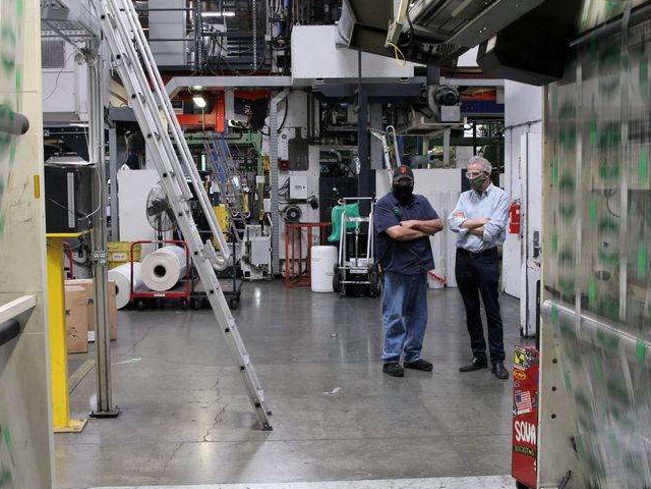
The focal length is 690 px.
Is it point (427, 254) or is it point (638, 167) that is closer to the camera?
point (638, 167)

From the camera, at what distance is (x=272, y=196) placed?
37.2ft

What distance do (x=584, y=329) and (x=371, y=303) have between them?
22.2ft

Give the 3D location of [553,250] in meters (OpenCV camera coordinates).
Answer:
(0.85, 0.02, 2.61)

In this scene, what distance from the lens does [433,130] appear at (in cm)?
1237

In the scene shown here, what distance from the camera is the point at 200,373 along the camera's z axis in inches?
220

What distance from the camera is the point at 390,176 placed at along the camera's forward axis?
9.86 meters

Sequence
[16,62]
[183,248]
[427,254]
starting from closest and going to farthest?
1. [16,62]
2. [427,254]
3. [183,248]

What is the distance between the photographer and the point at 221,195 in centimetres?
1147

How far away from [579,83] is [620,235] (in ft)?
1.95

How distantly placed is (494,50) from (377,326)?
5348 millimetres

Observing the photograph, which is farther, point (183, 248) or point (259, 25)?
point (259, 25)

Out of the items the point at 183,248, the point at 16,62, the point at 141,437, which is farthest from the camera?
the point at 183,248

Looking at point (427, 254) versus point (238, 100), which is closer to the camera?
point (427, 254)

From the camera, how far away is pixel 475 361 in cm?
558

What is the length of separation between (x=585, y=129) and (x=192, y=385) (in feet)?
12.3

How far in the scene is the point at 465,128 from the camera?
614 inches

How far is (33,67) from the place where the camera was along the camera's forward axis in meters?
2.49

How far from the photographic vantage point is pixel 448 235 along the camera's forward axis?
1025cm

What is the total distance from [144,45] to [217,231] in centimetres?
128

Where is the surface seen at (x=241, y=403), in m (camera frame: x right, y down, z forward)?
(-0.58, 1.11, 4.78)

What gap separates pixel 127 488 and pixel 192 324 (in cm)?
442

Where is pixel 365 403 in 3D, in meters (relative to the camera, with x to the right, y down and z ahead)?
(0.28, 1.10, 4.76)
